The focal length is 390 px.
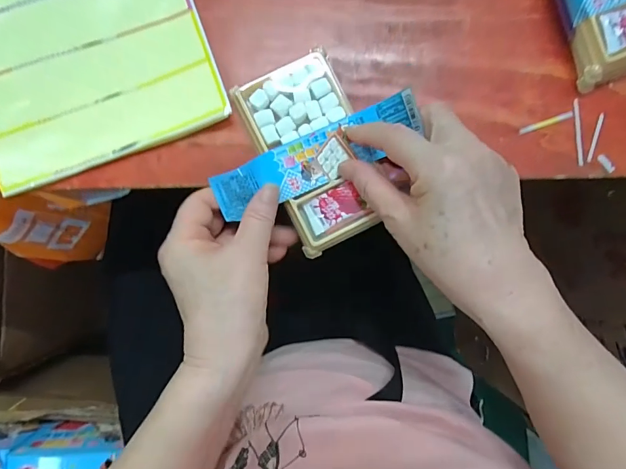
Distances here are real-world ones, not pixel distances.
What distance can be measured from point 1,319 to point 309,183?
0.606 meters

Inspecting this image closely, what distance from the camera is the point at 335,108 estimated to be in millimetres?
287

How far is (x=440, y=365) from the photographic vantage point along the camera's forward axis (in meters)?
0.399

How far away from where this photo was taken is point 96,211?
0.572m

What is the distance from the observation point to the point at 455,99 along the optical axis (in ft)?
0.972

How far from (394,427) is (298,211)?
0.530ft

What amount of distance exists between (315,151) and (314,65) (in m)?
0.063

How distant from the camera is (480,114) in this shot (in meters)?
0.296

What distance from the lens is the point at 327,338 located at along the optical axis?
1.341 ft

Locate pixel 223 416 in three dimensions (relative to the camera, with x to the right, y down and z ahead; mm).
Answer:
(-55, 111, 237)

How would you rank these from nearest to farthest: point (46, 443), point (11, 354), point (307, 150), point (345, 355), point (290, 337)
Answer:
point (307, 150) → point (345, 355) → point (290, 337) → point (46, 443) → point (11, 354)

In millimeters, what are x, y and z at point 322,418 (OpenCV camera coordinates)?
(6, 129, 274)

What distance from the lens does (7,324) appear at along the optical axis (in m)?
0.616

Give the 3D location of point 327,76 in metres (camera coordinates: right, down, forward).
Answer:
(0.010, -0.116, 0.286)

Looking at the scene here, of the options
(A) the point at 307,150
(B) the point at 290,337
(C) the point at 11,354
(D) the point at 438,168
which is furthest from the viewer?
(C) the point at 11,354

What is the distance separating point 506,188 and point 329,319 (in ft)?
0.770

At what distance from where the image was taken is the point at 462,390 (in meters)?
0.394

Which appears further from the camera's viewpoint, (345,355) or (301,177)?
(345,355)

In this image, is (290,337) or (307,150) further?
(290,337)

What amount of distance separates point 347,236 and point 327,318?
0.149 m

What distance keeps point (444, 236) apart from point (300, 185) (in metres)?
0.110

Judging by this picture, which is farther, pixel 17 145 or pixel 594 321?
pixel 594 321

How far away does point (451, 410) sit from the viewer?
323mm
